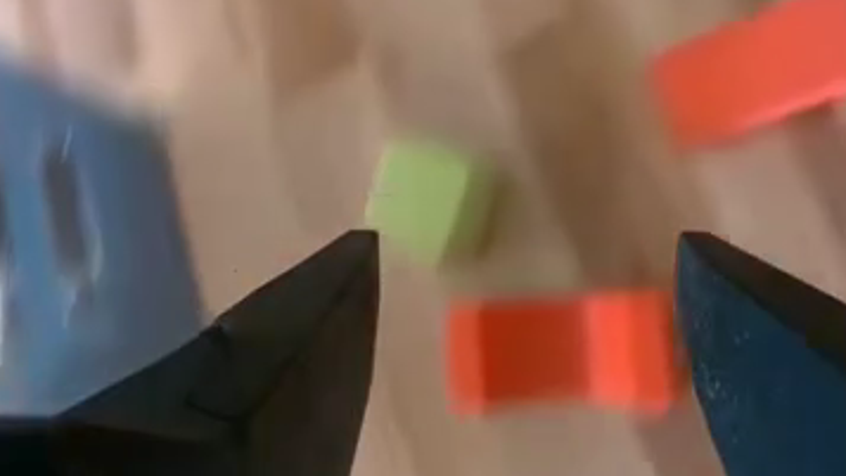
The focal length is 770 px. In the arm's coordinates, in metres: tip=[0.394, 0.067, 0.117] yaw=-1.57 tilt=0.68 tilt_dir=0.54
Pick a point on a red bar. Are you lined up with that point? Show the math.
Red bar: at (771, 62)
Where the gripper would land, going straight down: (675, 290)
Error right in the picture: about 0.032 m
Error up in the picture: about 0.061 m
Picture right, in the arm's axes = (cos(yaw), sin(yaw)) = (cos(-1.57), sin(-1.57)) = (0.001, -1.000)
Picture up, in the arm's axes = (-sin(yaw), cos(yaw)) = (1.000, 0.001)
Move = error right * picture right + error up * picture up = 0.032 * (0.001, -1.000) + 0.061 * (1.000, 0.001) = (0.061, -0.032) m
Target = tip + move = (0.394, 0.067) + (0.061, -0.032) = (0.455, 0.035) m
Distance to move = sqrt(0.061^2 + (-0.032)^2) = 0.069 m
Lined up (within 0.02 m)? 0.069 >= 0.02, so no
